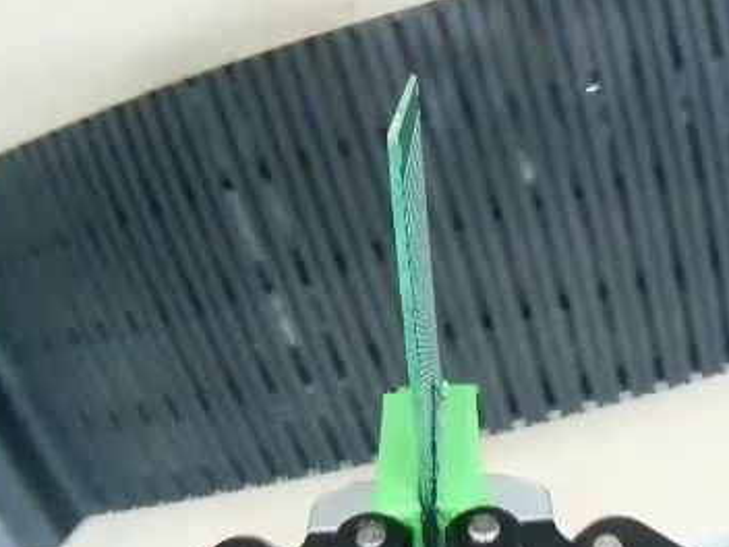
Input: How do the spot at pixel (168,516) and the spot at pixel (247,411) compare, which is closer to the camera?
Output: The spot at pixel (247,411), it seems.
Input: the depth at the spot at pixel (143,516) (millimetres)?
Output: The camera is 376 mm from the spot at pixel (143,516).
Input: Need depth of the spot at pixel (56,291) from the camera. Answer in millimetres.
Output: Approximately 307 mm.
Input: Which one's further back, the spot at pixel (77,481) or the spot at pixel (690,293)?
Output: The farther one is the spot at pixel (77,481).
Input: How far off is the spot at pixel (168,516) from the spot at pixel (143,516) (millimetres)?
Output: roughly 15 mm
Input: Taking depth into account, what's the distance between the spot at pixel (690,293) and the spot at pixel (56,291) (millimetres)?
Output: Somewhere around 264 mm.
